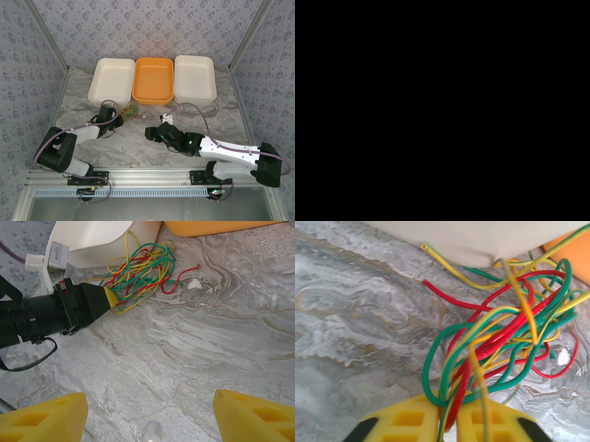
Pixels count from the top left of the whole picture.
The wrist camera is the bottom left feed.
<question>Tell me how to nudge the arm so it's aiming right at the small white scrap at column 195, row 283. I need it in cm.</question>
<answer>7.1 cm right; 2.2 cm up</answer>
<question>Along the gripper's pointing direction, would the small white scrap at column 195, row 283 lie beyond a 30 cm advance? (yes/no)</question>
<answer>No</answer>
